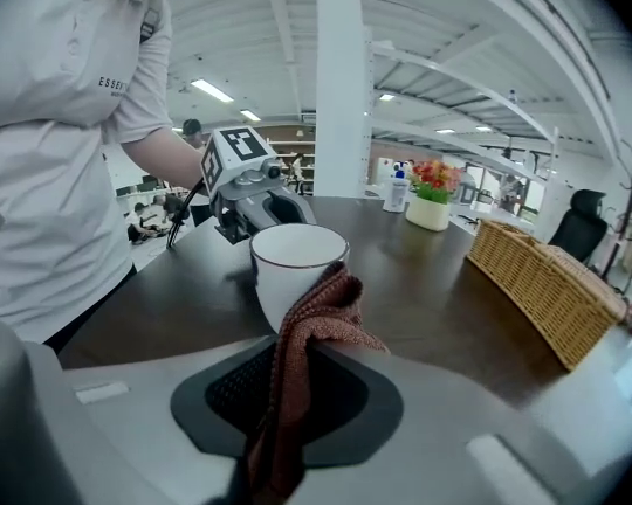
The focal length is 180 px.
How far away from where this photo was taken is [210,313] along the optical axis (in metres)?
0.168

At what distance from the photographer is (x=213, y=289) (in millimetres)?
201

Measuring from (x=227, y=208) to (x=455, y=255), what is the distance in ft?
1.455

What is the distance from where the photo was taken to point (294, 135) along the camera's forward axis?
14.652 feet

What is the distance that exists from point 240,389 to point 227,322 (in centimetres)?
11.3

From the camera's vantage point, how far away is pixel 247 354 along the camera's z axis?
0.077 meters

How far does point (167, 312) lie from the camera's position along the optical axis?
156 mm

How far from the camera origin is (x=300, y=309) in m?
0.101

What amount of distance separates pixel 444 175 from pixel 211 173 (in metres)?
0.521

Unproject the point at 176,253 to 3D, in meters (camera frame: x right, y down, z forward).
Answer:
(-0.256, 0.002, 0.266)

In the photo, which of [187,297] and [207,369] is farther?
[187,297]

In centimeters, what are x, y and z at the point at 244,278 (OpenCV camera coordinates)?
(-9.8, 3.7, 22.8)

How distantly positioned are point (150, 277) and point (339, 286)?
10.94 inches

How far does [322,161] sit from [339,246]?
2.889 feet

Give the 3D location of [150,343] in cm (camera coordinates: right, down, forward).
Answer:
(-16.3, 9.3, 12.1)

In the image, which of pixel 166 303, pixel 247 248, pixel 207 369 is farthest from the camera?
pixel 247 248

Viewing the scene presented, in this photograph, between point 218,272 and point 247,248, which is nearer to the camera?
point 218,272

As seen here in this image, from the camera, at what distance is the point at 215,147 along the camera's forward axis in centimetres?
16.6

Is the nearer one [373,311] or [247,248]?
[373,311]

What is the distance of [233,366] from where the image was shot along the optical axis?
2.54 inches

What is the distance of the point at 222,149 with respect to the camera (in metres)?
0.165

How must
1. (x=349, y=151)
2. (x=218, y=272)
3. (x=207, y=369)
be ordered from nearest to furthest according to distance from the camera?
(x=207, y=369) < (x=218, y=272) < (x=349, y=151)

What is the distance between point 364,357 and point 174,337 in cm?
17.6
